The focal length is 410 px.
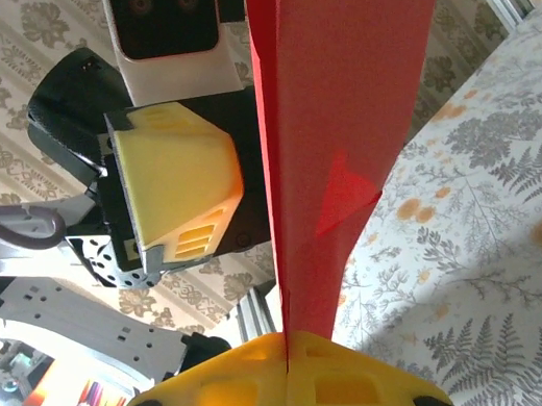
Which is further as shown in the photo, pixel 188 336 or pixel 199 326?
pixel 199 326

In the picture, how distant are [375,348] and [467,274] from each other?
0.130 metres

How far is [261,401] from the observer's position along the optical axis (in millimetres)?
65

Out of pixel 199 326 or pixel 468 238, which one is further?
pixel 199 326

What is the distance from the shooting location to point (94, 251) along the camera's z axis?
0.282 metres

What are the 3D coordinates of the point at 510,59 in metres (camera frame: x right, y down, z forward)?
(0.384, -0.230, 0.635)

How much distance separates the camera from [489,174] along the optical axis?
1.629ft

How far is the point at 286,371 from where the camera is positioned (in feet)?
0.239

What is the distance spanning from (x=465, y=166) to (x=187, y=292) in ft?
1.759

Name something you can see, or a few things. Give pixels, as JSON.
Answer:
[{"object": "sheet", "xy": [351, 105]}]

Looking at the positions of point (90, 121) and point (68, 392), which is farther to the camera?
point (68, 392)

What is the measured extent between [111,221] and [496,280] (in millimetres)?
368

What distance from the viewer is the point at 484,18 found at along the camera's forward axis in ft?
2.481

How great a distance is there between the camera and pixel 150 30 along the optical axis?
0.161 meters

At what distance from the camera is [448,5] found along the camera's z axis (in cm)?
73.9

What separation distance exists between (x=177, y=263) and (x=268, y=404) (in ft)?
0.277

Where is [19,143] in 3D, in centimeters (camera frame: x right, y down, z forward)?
(-41.6, -9.9, 67.5)

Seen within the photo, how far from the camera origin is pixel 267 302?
2.363 feet
